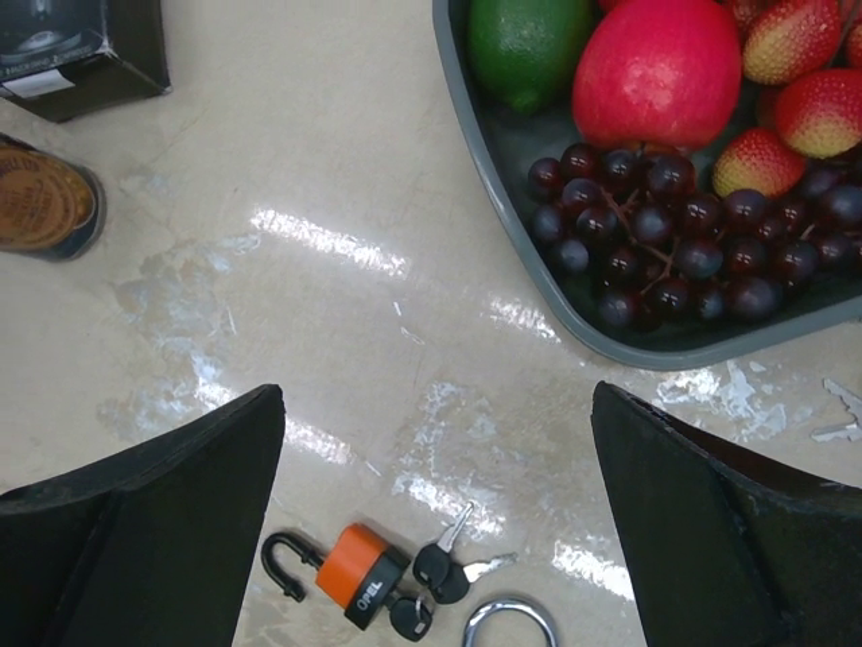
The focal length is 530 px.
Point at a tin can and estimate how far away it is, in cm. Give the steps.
Position in the image: (51, 198)
Opposite edges: (52, 155), (52, 259)
Size in pixels = 259 - 155 = 104 px
Real size ~ 6.8 cm
Distance = focal length * real size / size in pixels = 530 * 6.8 / 104 = 34.7 cm
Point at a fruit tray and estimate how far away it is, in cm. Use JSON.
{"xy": [507, 140], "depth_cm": 31.3}
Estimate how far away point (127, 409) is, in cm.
36.0
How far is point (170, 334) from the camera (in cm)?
35.7
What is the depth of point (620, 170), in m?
0.261
